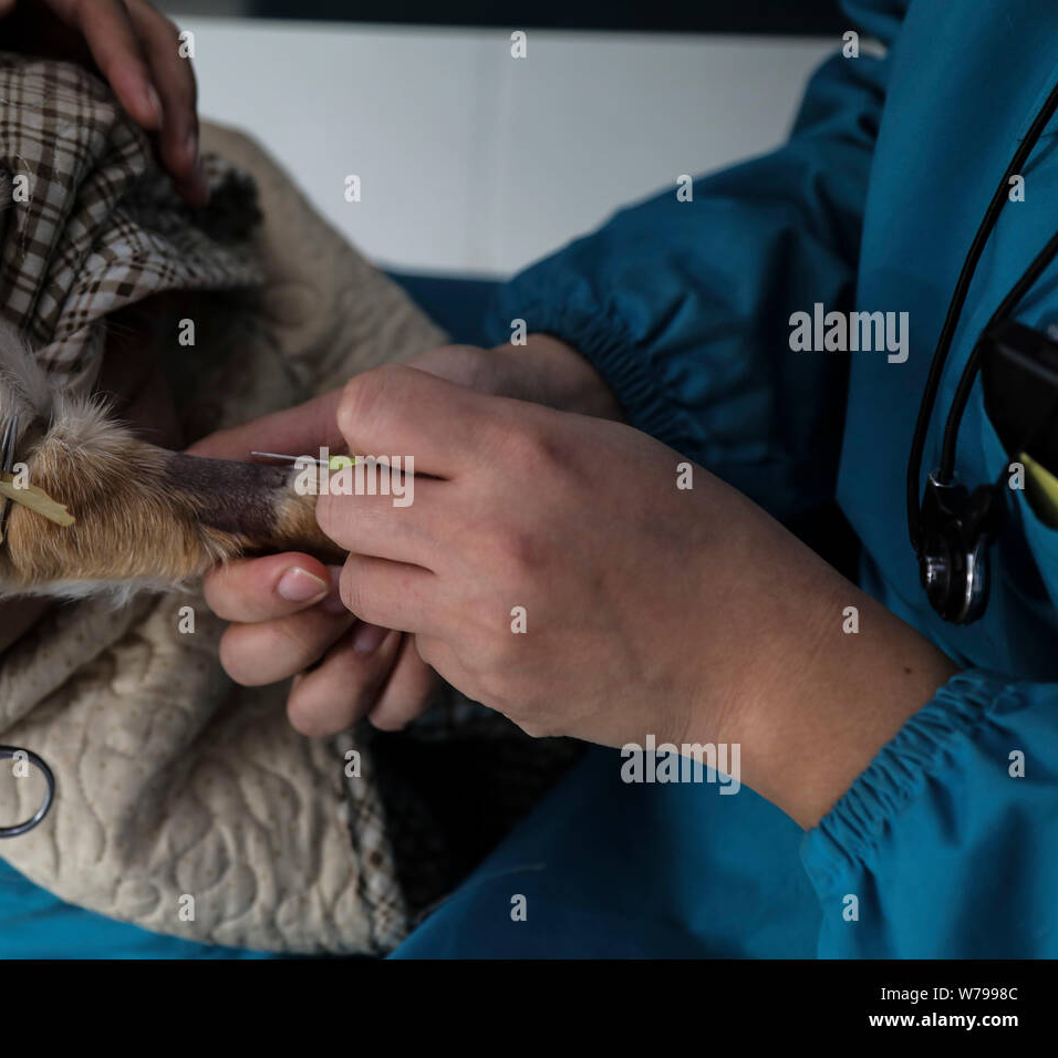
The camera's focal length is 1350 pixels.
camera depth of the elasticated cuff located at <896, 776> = 15.3 inches
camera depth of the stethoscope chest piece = 15.9 inches
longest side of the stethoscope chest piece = 1.6 inches
